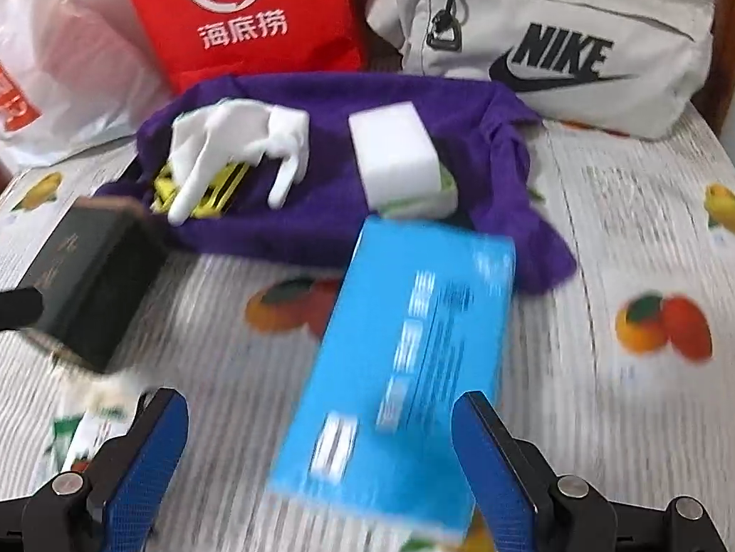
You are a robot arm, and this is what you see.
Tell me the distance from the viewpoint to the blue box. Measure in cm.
19.1 centimetres
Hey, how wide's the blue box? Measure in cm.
8.6 centimetres
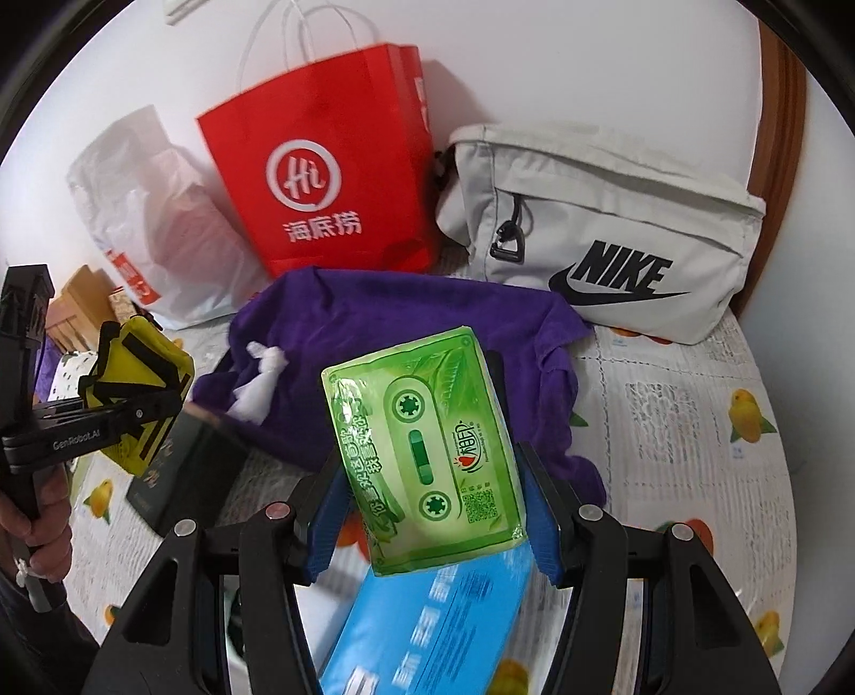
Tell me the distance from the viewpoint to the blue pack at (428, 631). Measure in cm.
12.8 centimetres
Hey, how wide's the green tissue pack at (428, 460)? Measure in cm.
5.2 centimetres
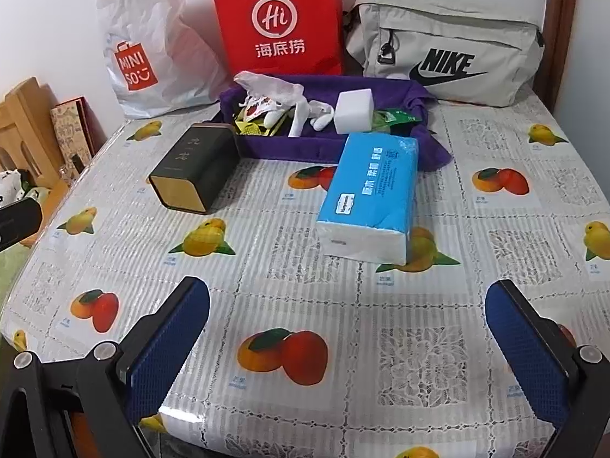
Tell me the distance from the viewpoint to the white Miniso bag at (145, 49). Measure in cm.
49.3 centimetres
